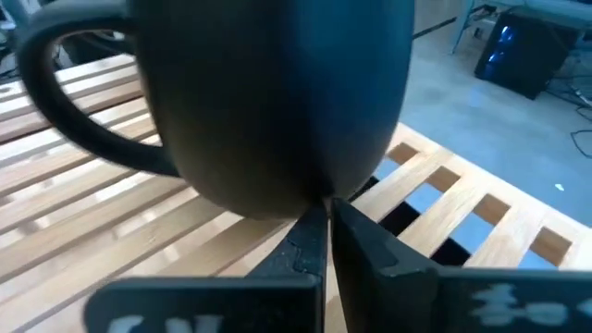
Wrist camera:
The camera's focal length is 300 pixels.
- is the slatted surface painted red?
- No
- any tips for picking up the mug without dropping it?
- Get a firm grip on the handle or body and keep it upright while lifting slowly.
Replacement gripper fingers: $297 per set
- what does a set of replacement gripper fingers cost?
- A set costs $297.
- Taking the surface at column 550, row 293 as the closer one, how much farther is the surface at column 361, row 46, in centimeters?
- 4.7 centimetres
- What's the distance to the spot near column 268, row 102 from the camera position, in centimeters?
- 8.3 centimetres
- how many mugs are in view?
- Just one
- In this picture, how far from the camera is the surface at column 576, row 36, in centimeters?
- 177.6 centimetres
